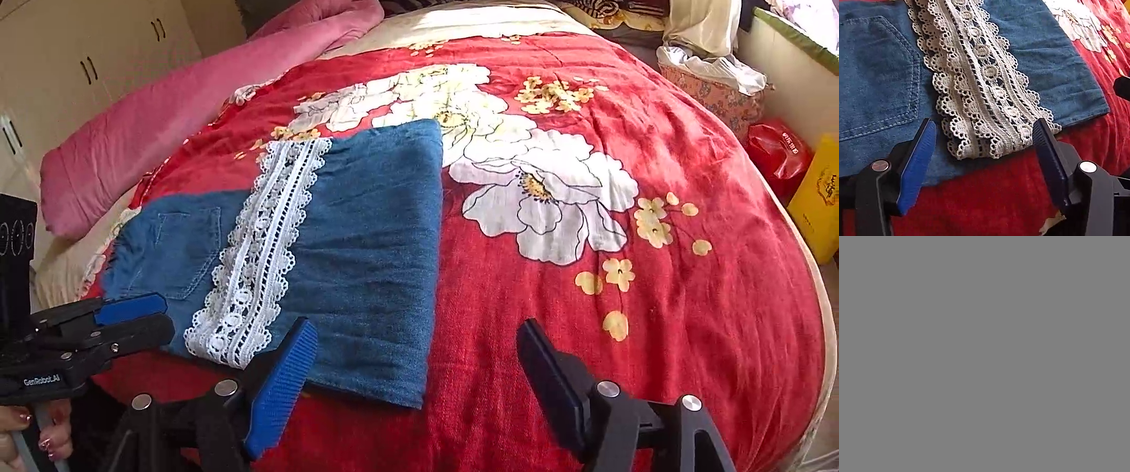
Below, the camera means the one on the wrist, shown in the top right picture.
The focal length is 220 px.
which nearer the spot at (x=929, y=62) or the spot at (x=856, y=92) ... spot at (x=856, y=92)
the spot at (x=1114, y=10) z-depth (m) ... 0.379
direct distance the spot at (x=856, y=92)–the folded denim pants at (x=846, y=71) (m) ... 0.019
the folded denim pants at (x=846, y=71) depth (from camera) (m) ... 0.134
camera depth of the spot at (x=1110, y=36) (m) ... 0.325
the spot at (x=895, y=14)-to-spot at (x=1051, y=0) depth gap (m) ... 0.137
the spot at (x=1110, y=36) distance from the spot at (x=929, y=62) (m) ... 0.322
